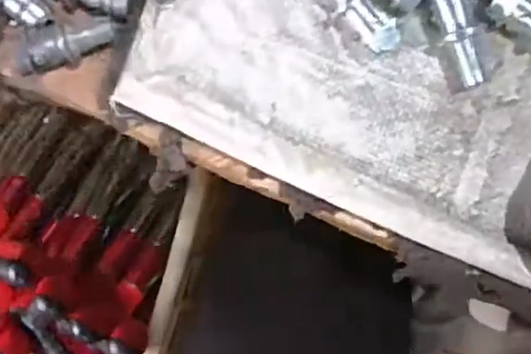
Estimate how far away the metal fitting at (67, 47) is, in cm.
30.2
